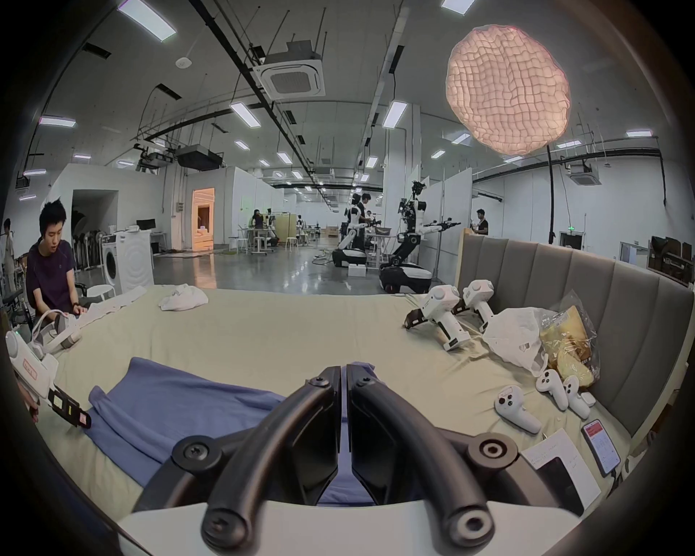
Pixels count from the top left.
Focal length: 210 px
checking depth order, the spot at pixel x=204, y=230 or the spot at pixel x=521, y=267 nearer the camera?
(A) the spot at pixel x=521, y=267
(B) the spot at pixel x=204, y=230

A

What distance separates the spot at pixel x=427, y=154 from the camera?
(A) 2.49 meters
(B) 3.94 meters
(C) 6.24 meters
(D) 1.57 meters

C

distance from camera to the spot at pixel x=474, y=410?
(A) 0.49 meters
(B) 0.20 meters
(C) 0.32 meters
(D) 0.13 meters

C

